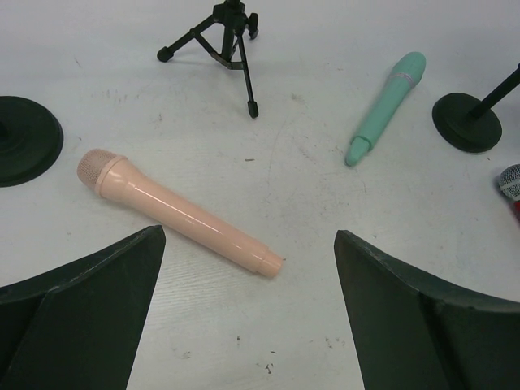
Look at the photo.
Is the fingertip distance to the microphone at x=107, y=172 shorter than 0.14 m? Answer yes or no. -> No.
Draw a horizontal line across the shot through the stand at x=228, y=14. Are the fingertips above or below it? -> Below.
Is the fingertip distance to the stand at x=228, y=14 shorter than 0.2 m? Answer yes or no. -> No.
